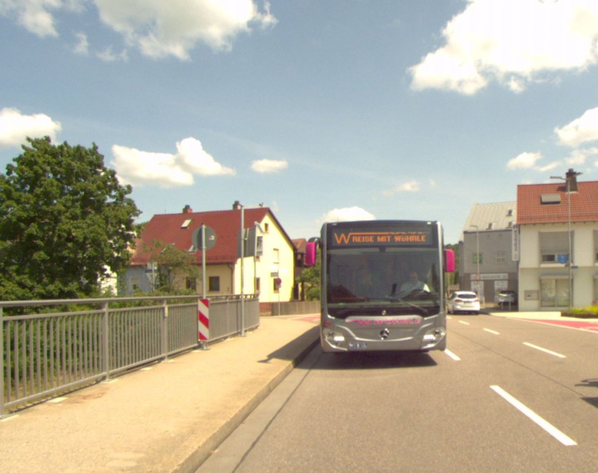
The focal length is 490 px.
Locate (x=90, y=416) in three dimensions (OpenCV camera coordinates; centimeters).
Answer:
(-256, 230, 656)

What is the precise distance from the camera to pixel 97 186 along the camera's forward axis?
32.7 metres

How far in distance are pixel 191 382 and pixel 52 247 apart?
85.5 feet

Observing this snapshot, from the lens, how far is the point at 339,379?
9090 millimetres

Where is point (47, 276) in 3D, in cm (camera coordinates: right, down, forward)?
(-1639, 298, 3673)

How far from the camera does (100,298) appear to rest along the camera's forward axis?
29950mm

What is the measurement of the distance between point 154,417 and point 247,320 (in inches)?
414

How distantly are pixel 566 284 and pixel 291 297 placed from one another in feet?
83.2

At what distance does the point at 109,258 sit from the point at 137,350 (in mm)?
26742

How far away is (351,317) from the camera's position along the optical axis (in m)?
9.32

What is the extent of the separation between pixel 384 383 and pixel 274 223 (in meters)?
37.7

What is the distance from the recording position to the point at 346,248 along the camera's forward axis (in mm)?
9810

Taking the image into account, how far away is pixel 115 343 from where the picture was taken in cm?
853

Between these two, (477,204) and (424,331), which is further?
(477,204)

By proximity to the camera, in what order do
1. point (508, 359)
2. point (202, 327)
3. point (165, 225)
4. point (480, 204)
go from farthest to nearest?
point (480, 204) → point (165, 225) → point (202, 327) → point (508, 359)

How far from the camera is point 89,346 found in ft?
25.7

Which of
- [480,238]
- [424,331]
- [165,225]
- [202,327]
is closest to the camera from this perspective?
[424,331]

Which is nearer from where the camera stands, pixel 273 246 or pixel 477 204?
pixel 273 246

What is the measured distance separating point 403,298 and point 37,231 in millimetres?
25925

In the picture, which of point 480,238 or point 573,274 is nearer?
point 573,274

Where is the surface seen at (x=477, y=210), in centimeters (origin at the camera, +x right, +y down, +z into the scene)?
(2222, -322, 5819)

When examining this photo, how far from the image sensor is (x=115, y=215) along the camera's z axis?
108ft

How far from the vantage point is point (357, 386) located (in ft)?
27.3
